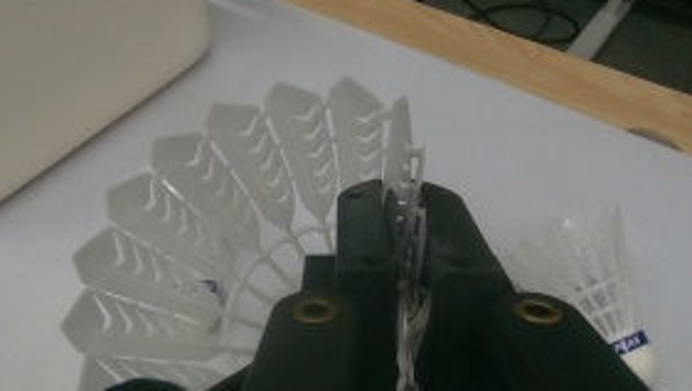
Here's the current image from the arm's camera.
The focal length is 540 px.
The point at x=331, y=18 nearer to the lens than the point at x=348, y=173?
no
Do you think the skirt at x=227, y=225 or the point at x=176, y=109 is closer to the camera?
skirt at x=227, y=225
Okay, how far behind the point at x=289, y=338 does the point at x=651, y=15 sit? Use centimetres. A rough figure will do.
158
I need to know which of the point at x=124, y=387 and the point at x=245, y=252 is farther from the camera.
point at x=245, y=252
